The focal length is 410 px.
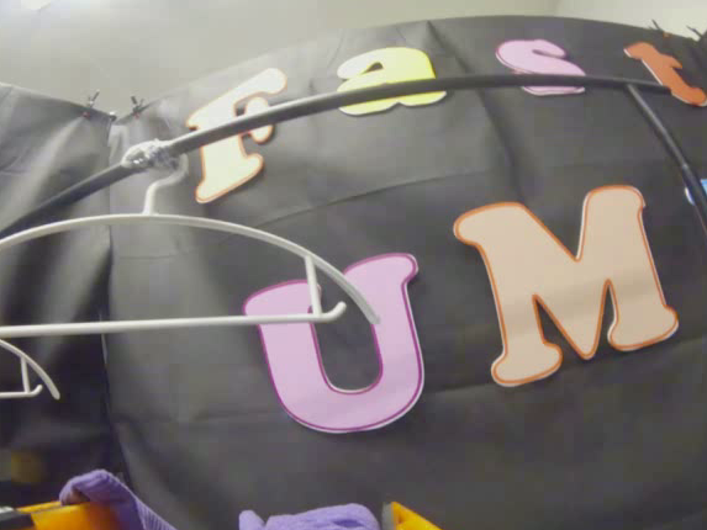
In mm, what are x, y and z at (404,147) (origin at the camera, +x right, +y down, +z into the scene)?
(87, -245, 683)

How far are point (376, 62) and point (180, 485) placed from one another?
3.499ft

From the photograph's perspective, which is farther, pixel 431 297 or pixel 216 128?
pixel 431 297

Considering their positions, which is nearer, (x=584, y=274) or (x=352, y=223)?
(x=584, y=274)

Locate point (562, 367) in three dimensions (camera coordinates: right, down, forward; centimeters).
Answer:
(31.0, 16.0, 50.6)

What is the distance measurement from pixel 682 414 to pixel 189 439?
84.7 cm

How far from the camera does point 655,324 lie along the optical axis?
1.577 ft

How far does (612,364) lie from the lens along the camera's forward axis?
0.487m

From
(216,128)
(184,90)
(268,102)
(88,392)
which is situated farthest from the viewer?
(184,90)

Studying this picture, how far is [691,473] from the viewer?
1.241 ft

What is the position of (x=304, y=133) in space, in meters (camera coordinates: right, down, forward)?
(-0.100, -0.308, 0.762)

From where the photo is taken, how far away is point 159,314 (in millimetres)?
692

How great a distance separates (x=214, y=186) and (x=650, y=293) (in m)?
0.835

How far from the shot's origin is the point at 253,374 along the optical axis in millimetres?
610

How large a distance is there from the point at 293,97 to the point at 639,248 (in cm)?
76.3

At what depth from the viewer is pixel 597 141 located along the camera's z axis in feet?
1.989

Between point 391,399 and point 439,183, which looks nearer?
point 391,399

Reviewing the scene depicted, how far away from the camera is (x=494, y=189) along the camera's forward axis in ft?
1.993

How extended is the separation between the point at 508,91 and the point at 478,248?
1.380ft

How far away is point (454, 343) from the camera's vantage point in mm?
553

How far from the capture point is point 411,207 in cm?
63.2

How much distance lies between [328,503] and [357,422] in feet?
0.541

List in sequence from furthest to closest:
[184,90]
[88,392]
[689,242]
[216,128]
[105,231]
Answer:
[184,90] → [105,231] → [88,392] → [689,242] → [216,128]
